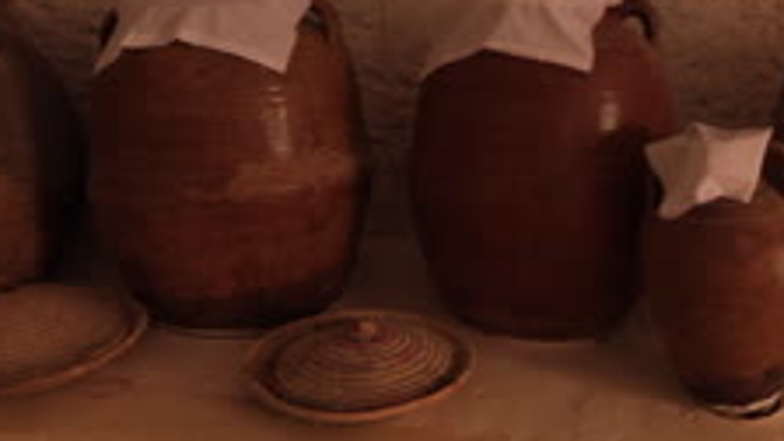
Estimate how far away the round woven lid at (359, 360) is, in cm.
128.5
